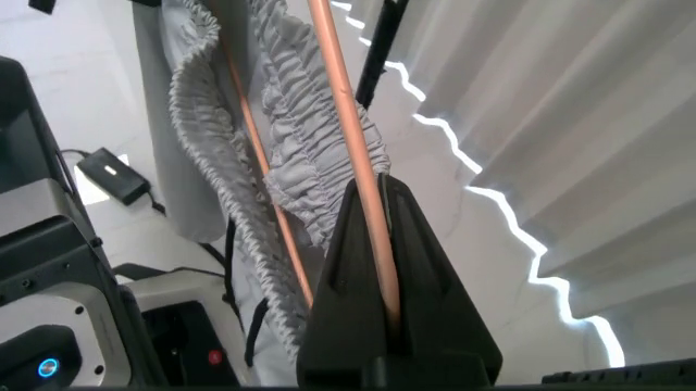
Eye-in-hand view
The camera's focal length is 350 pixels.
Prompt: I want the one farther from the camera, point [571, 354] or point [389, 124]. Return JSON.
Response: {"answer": "point [389, 124]"}

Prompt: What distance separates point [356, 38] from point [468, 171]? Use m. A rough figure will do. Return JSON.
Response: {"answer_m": 0.9}

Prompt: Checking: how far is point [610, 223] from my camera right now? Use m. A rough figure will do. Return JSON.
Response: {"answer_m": 1.1}

